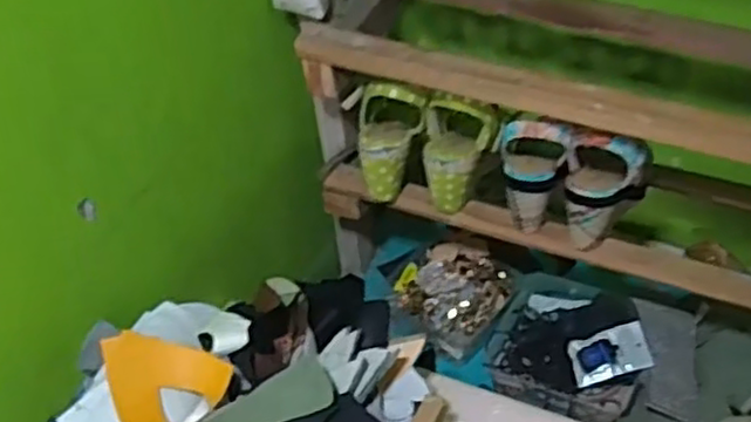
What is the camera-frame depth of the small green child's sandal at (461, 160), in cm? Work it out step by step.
Opposite edges: (467, 98), (444, 212)
Physical size parallel to the image plane ≈ 13.9 cm
Apparent size = √((467 - 444)² + (212 - 98)²) = 116 px
Focal length ≈ 820 px
Depth = focal length × physical size / apparent size = 820 × 13.9 / 116 = 98.3 cm
